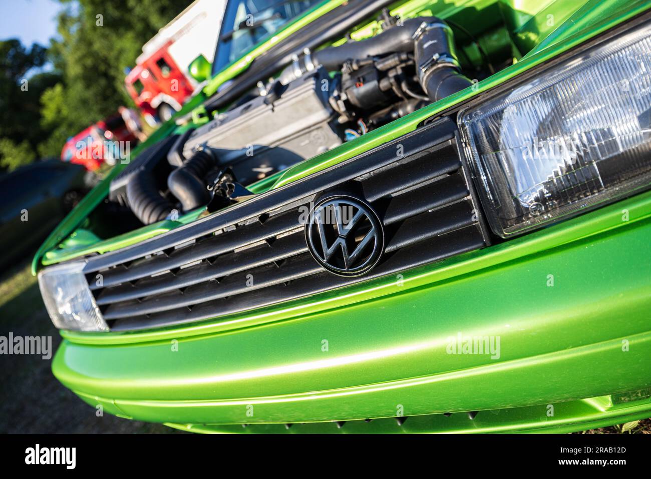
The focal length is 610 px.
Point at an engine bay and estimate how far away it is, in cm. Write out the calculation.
Location: (299, 116)
Opposite edges: (113, 204), (471, 35)
Size in pixels = √((471 − 113)² + (204 − 35)²) = 396 px
Physical size ≈ 82.7 cm
Depth = focal length × physical size ÷ size in pixels = 610 × 82.7 ÷ 396 = 127.4 cm
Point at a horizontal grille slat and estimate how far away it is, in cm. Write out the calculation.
Location: (280, 246)
Opposite edges: (97, 301), (465, 181)
Size in pixels = √((465 − 97)² + (301 − 181)²) = 387 px
Physical size ≈ 62.2 cm
Depth = focal length × physical size ÷ size in pixels = 610 × 62.2 ÷ 387 = 98.0 cm
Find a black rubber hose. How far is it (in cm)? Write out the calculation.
Location: (400, 40)
Opposite edges: (286, 69), (455, 56)
Size in pixels = √((455 − 286)² + (69 − 56)²) = 169 px
Physical size ≈ 33.2 cm
Depth = focal length × physical size ÷ size in pixels = 610 × 33.2 ÷ 169 = 119.8 cm
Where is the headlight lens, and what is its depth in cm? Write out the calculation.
Location: (70, 298)
Opposite edges: (49, 268), (91, 331)
Size in pixels = √((91 − 49)² + (331 − 268)²) = 76 px
Physical size ≈ 15.7 cm
Depth = focal length × physical size ÷ size in pixels = 610 × 15.7 ÷ 76 = 126.0 cm
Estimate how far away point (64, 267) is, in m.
1.25
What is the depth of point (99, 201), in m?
1.56
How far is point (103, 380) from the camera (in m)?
1.17
